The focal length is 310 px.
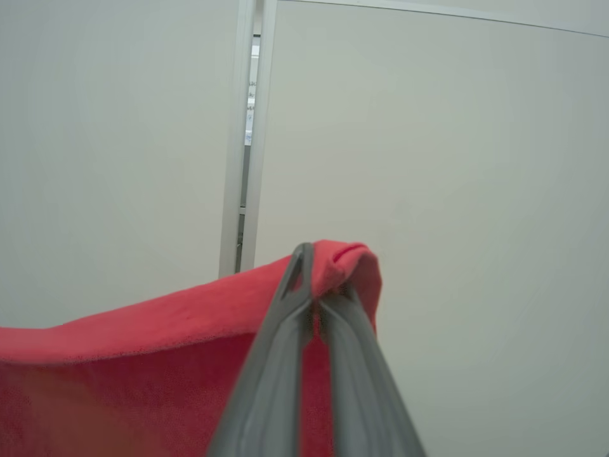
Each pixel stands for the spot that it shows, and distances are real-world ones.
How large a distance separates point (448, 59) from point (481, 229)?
1.306 feet

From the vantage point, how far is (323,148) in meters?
0.726

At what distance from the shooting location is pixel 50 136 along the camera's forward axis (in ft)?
2.386

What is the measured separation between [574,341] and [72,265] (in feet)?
3.998

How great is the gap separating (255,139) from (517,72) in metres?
0.623

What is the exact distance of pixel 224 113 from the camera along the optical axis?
72.0cm

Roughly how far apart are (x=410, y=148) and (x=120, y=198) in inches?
27.16

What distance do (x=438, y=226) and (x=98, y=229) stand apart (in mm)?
807

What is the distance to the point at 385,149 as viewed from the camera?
72.1 centimetres

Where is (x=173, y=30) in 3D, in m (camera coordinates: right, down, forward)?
(-0.301, -0.456, 0.705)

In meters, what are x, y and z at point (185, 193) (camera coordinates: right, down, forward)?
(-0.279, -0.083, 0.736)

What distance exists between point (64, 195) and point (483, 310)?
3.383 feet

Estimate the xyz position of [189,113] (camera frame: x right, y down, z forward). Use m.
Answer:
(-0.265, -0.267, 0.721)

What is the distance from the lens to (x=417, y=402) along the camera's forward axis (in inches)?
28.79

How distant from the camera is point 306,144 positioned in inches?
28.65

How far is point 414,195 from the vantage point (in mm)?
723

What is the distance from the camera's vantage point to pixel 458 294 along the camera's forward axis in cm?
72.6

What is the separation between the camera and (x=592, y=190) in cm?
70.4
